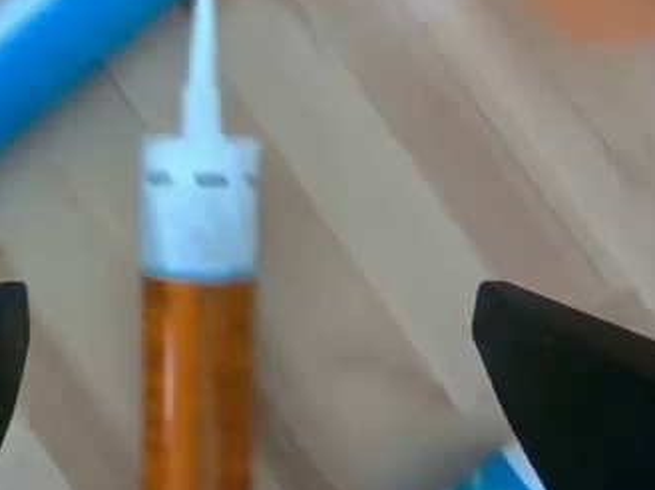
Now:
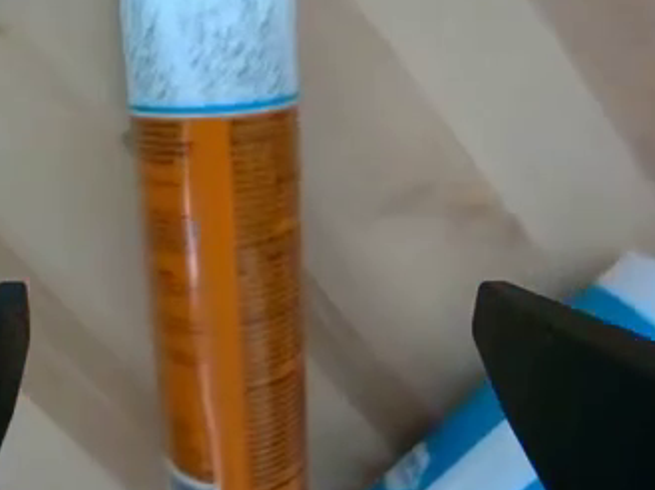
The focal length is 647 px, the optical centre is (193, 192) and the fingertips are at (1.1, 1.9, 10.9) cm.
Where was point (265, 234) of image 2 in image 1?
[219, 368]
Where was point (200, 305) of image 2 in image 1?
[172, 411]
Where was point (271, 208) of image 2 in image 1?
[224, 350]
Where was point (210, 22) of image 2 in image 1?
[187, 220]
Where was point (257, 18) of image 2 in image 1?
[219, 222]
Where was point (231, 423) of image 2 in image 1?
out of view
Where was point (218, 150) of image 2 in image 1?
[186, 303]
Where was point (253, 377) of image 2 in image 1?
[204, 472]
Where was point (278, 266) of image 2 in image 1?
[229, 393]
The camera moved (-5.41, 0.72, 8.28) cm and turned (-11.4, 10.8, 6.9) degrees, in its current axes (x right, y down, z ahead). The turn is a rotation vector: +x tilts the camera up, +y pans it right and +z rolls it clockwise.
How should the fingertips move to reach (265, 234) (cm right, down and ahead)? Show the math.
Same point in image 1: (219, 368)
Lens distortion: small
With the camera's turn undone = (219, 368) rotated by (11.4, -10.8, -6.9) degrees = (110, 239)
Disparity in x = 110 - 265 = -155 px
Pixels from centre = 110 - 193 = -83 px
Depth = (focal length * move right - pixels from centre * move ahead) / disparity = (647 * (-5.41) - (-83) * 8.28) / (-155) = (-3500.27 - (-687.24)) / (-155) = -2813.03 / (-155) = 18.1 cm
Right of the camera = (x - centre x) * depth / focal length = (265 - 193) * 18.1 / 647 = 2.0 cm
Down from the camera = (y - centre y) * depth / focal length = (234 - 192) * 18.1 / 647 = 1.2 cm
From the fingertips = (right, down, depth) - fingertips = (2.0, 1.2, 18.1) - (1.1, 1.9, 10.9) = (0.9, -0.7, 7.2) cm
Between the fingers? no
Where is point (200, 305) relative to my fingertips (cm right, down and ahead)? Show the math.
Same point in image 1: (172, 411)
Lens distortion: small
With the camera's turn undone = (172, 411) rotated by (11.4, -10.8, -6.9) degrees = (70, 286)
Disparity in x = 70 - 200 = -130 px
Pixels from centre = 70 - 193 = -123 px
Depth = (focal length * move right - pixels from centre * move ahead) / disparity = (647 * (-5.41) - (-123) * 8.28) / (-130) = (-3500.27 - (-1018.44)) / (-130) = -2481.83 / (-130) = 19.1 cm
Right of the camera = (x - centre x) * depth / focal length = (200 - 193) * 19.1 / 647 = 0.2 cm
Down from the camera = (y - centre y) * depth / focal length = (305 - 192) * 19.1 / 647 = 3.3 cm
From the fingertips = (right, down, depth) - fingertips = (0.2, 3.3, 19.1) - (1.1, 1.9, 10.9) = (-0.9, 1.4, 8.2) cm
Between the fingers? no
